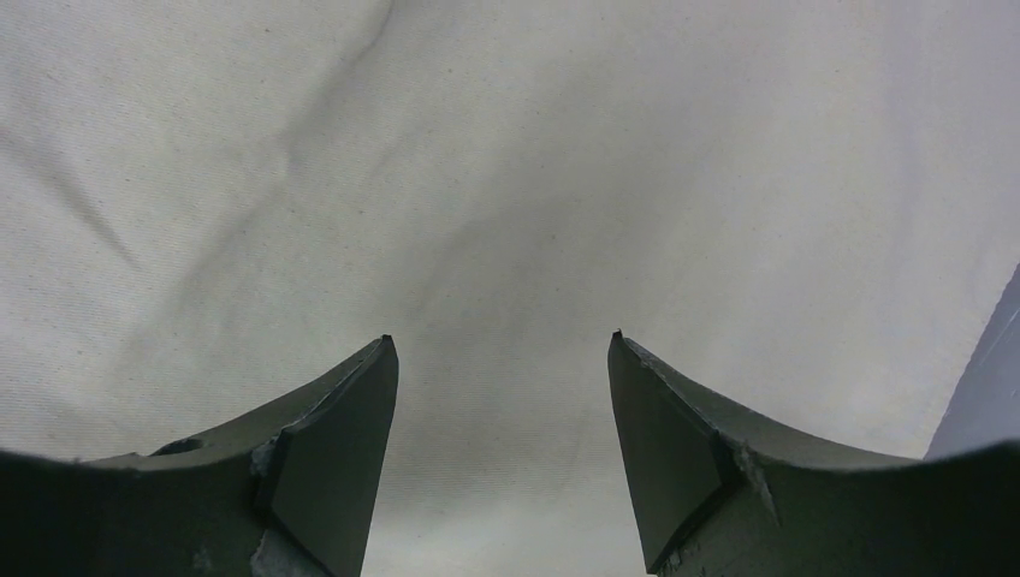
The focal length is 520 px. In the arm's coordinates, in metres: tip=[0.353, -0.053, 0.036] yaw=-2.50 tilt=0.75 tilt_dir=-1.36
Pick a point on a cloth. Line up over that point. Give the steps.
Cloth: pixel (490, 179)
Spot straight below the gripper: (474, 324)
Offset right in the image ≈ 0.006 m
Offset up in the image ≈ 0.047 m
Image right, in the arm's axes = (cos(yaw), sin(yaw)) = (cos(-2.50), sin(-2.50)) = (-0.801, -0.598)
Image up, in the arm's axes = (-sin(yaw), cos(yaw)) = (0.598, -0.801)
Move = offset right × image right + offset up × image up = 0.006 × (-0.801, -0.598) + 0.047 × (0.598, -0.801) = (0.023, -0.041) m
Target = tip + move = (0.353, -0.053) + (0.023, -0.041) = (0.376, -0.094) m
Length of the move = √(0.023² + (-0.041)²) = 0.047 m
Already lined up (within 0.02 m)? 0.047 ≥ 0.02, so no
